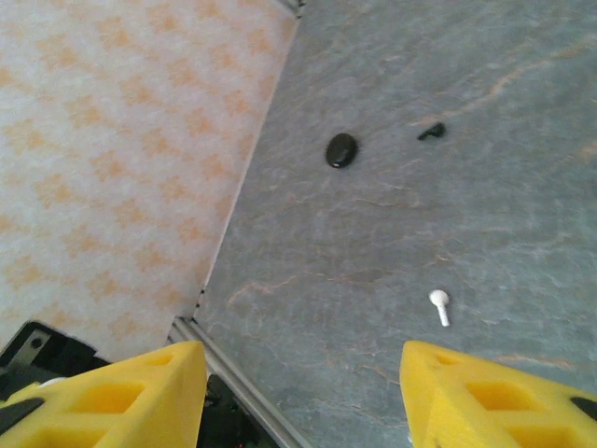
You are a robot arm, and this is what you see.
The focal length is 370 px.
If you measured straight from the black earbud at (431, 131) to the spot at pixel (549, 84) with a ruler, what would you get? About 11.2 cm, straight-line.
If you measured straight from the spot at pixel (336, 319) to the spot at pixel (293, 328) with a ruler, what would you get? About 7.8 cm, straight-line.
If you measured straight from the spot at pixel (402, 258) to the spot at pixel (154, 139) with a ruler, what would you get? About 52.3 cm, straight-line.
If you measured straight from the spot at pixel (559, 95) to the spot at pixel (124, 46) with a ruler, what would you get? About 65.1 cm, straight-line.
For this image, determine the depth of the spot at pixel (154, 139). Depth: 68.5 cm.
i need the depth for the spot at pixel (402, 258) That's 39.1 cm.
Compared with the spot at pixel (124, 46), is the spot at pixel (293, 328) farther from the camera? no
